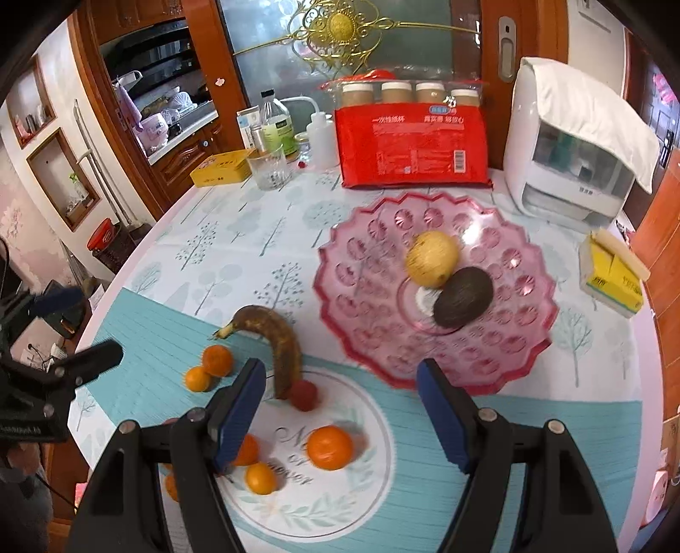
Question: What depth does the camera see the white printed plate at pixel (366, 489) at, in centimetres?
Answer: About 20.3 centimetres from the camera.

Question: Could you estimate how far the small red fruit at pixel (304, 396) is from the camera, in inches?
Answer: Close to 9.7 inches.

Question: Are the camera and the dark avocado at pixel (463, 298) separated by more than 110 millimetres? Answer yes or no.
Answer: yes

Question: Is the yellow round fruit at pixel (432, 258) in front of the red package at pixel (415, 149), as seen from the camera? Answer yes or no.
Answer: yes

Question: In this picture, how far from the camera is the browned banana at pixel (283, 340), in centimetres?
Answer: Roughly 27.8 centimetres from the viewpoint.

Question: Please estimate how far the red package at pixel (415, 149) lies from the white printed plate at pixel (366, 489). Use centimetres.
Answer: approx 49.4 centimetres

